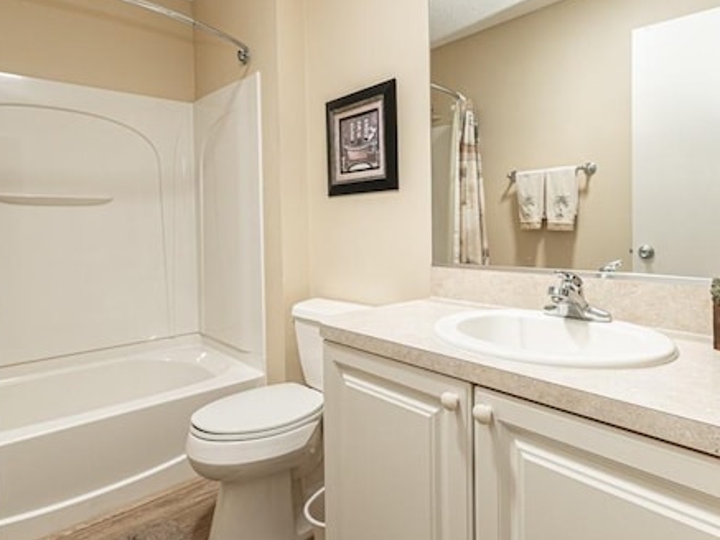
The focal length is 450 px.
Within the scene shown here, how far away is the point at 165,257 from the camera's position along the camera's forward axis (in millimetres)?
2586

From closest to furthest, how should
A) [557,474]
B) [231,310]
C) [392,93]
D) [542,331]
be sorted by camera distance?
[557,474], [542,331], [392,93], [231,310]

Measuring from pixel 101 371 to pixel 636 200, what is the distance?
8.05 ft

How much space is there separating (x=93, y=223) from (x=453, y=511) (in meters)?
2.27

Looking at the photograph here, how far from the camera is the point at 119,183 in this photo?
2403mm

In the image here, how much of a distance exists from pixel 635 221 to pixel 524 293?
342 millimetres

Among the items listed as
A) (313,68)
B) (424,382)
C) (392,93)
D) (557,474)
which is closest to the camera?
(557,474)

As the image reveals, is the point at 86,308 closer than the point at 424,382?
No

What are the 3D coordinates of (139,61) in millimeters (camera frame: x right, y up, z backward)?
(-1272, 1199, -2409)

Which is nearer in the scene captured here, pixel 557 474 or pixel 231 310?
pixel 557 474

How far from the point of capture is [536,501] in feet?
2.70

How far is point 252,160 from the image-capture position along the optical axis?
212cm

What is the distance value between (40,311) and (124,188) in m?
0.78

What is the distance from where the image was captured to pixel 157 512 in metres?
1.77

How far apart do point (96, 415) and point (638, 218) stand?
6.33 feet

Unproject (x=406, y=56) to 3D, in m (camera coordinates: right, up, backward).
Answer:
(0.16, 0.78, -1.61)

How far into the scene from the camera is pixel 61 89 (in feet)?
7.07

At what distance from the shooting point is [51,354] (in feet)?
7.28

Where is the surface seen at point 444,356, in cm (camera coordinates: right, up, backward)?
(16, -17, -93)

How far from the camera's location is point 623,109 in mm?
1175

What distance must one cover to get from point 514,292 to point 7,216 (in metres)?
2.32

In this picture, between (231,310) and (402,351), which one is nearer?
(402,351)

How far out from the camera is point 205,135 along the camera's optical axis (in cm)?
253
